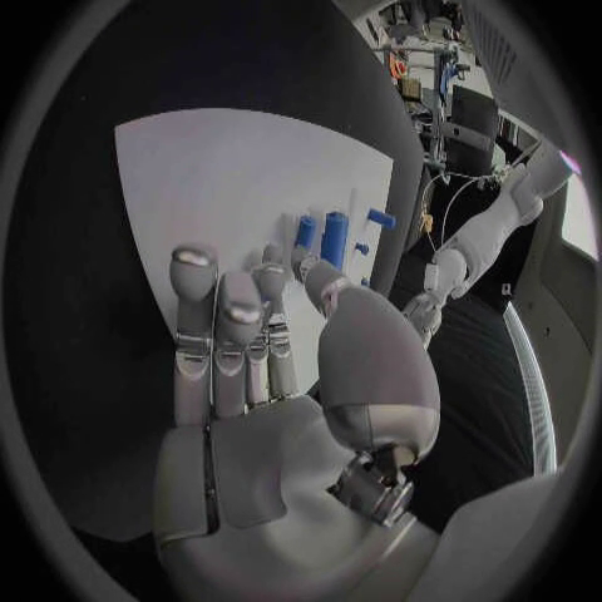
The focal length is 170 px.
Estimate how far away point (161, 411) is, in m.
0.117
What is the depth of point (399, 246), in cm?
53.3
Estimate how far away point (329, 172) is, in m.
0.153
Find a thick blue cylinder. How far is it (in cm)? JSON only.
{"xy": [337, 225], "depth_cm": 15.1}
